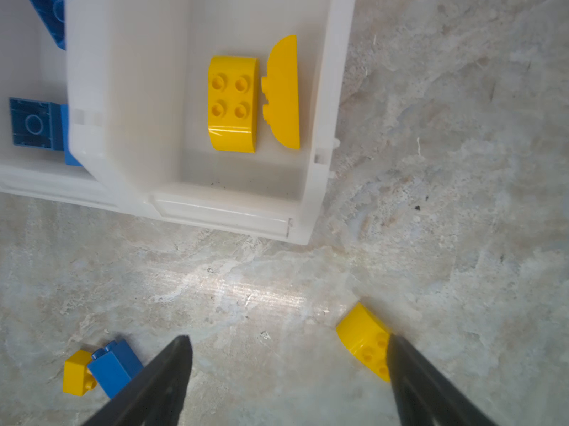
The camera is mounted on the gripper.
**Which answer, left or right, is the mistaken side of the gripper where the loose yellow curved brick seen at (x=363, y=341) sits in the camera view?**
left

**Going straight to the small yellow square brick seen at (x=78, y=372) from the loose yellow curved brick seen at (x=363, y=341), does the wrist move toward the image's right or left side?**
left

**If the gripper is at the image centre, which way, right or left, must it move in the image to get away from the small yellow square brick seen at (x=78, y=372)?**
right

